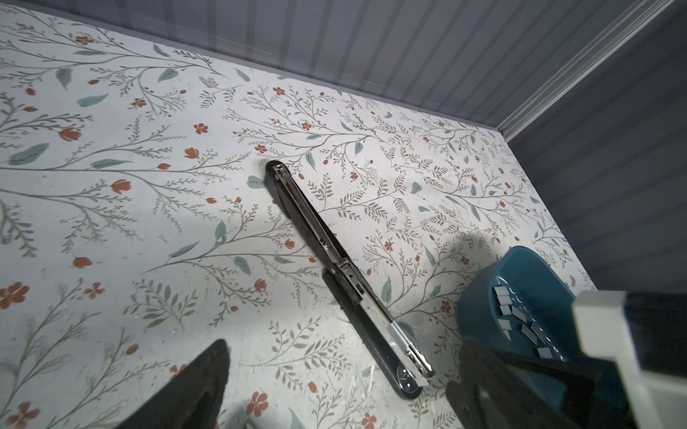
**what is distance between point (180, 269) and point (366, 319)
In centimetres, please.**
18.9

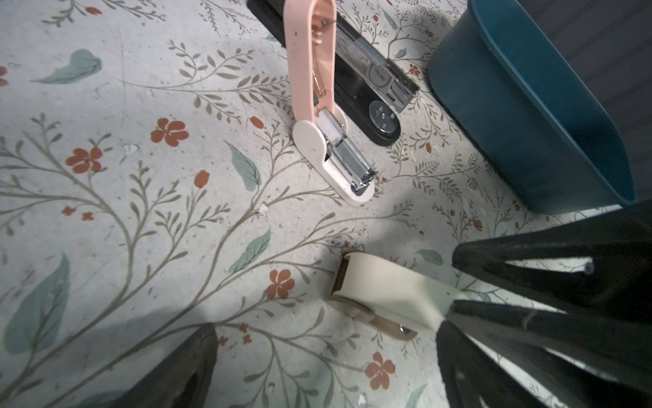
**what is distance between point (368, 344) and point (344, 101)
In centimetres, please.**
15.8

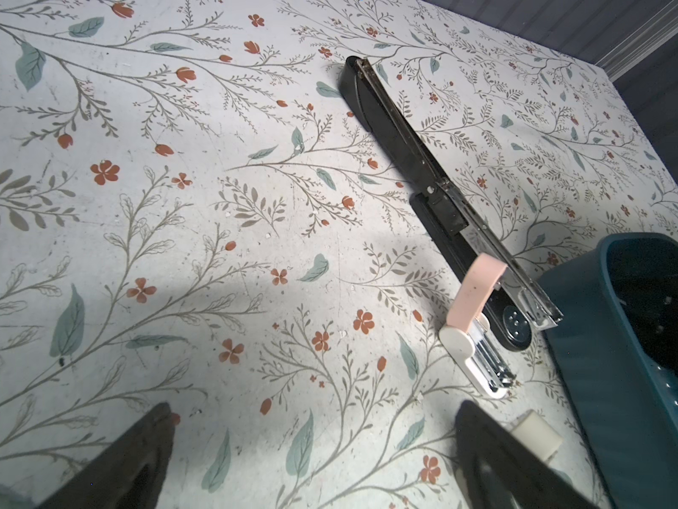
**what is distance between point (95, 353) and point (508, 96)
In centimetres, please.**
53.4

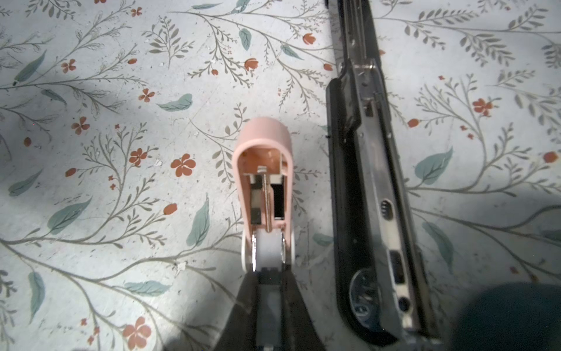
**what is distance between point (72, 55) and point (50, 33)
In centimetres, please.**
4.1

